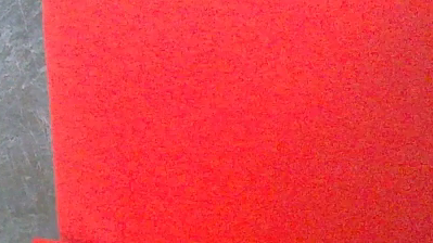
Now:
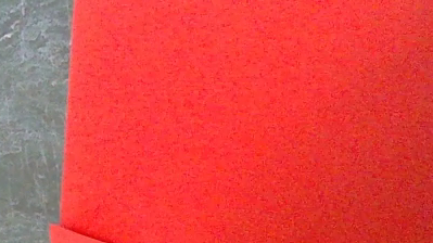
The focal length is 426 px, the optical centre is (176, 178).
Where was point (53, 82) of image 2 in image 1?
[23, 86]
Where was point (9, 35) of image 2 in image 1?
out of view
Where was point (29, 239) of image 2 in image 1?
[29, 241]
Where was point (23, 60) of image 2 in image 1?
out of view
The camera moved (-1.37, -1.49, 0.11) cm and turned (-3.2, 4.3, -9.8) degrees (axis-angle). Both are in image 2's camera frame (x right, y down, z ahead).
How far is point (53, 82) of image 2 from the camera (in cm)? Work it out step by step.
In image 1: (23, 86)
Lens distortion: small
With the camera's turn undone = (23, 86) rotated by (3.2, -4.3, 9.8) degrees = (4, 29)
Disparity in y = 29 - 82 = -53 px
Pixels from centre = 29 - 178 = -149 px
Depth = (focal length * move down - pixels from centre * move ahead) / disparity = (426 * (-1.49) - (-149) * 0.11) / (-53) = (-634.74 - (-16.39)) / (-53) = -618.35 / (-53) = 11.7 cm
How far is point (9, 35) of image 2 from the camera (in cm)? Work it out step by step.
In image 1: out of view, so can't triangulate
Depth by eye ≈ 12.4 cm
